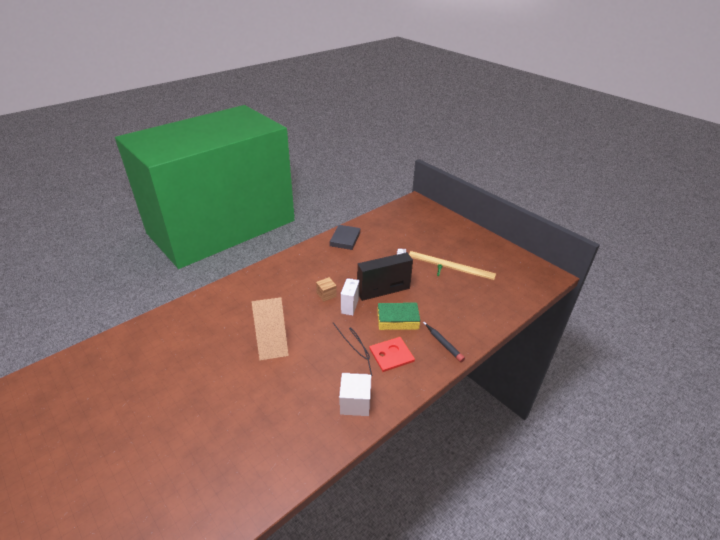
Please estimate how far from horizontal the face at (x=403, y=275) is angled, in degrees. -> 89°
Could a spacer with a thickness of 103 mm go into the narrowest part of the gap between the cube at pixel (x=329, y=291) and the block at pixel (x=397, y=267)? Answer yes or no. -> no
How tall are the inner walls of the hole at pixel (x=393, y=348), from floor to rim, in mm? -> 7 mm
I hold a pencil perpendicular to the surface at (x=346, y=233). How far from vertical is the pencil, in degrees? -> 0°
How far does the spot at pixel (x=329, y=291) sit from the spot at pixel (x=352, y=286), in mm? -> 77 mm
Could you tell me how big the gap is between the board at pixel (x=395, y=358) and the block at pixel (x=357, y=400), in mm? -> 63 mm
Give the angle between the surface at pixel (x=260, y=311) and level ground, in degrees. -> 62°
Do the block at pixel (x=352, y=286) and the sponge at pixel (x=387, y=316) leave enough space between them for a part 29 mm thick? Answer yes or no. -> yes
